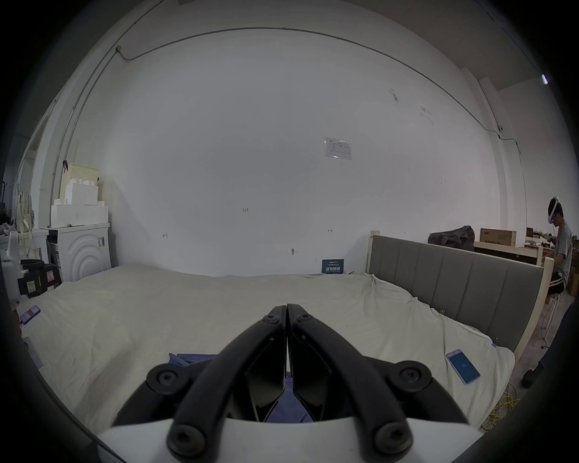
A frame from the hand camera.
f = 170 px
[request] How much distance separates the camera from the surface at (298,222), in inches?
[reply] The surface at (298,222) sits about 46.9 inches away.
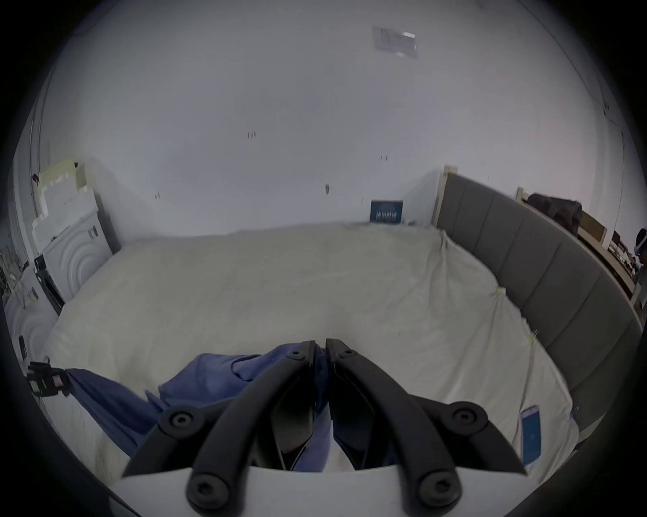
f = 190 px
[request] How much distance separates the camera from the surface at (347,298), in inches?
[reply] The surface at (347,298) sits about 20.0 inches away.
